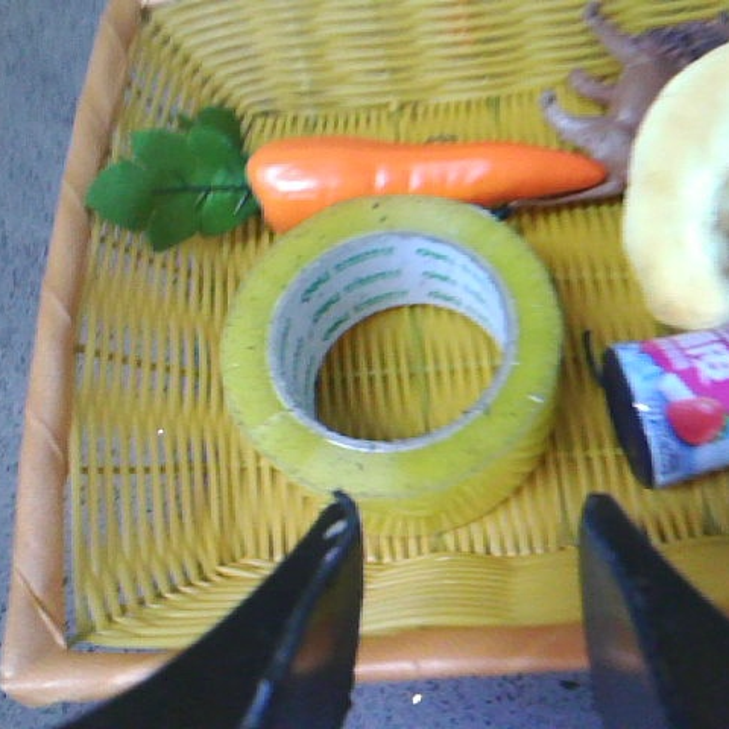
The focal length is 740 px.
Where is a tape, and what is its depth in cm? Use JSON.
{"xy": [369, 257], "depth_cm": 27.0}
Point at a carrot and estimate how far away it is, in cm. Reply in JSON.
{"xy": [298, 175], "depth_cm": 29.3}
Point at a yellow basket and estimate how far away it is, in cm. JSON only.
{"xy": [146, 494], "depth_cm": 24.9}
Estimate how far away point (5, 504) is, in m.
0.29
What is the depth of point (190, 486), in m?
0.26
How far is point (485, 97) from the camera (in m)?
0.35
